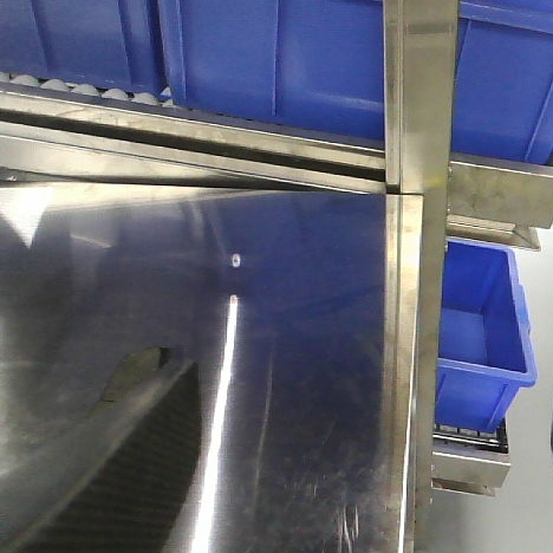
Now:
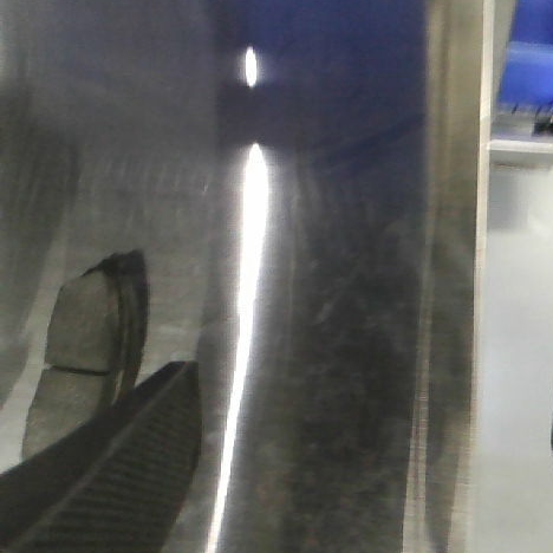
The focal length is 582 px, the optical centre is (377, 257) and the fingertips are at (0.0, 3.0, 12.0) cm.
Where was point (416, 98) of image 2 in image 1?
[375, 277]
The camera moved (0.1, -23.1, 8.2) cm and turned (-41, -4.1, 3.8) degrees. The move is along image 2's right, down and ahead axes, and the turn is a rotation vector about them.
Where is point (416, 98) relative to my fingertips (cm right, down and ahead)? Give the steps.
Same point in image 1: (375, 277)
Lens distortion: small
Without the rotation = (375, 277) rotated by (41, 4.1, -3.8) degrees = (409, -217)
Shift in y = -217 − 98 = -315 px
Pixels from centre = -217 − 257 = -474 px
Depth = (focal length × move down − pixels from centre × move ahead) / shift = (582 × (-23.1) − (-474) × 8.2) / (-315) = (-13444.2 − (-3886.8)) / (-315) = -9557.4 / (-315) = 30.3 cm
Right of the camera = (x − centre x) × depth / focal length = (416 − 377) × 30.3 / 582 = 2.0 cm
Down from the camera = (y − centre y) × depth / focal length = (98 − 257) × 30.3 / 582 = -8.3 cm
From the fingertips = (right, down, depth) − fingertips = (2.0, -8.3, 30.3) − (0.0, 3.0, 12.0) = (2.0, -11.3, 18.3) cm
Would closing now pinch that exact spot? no
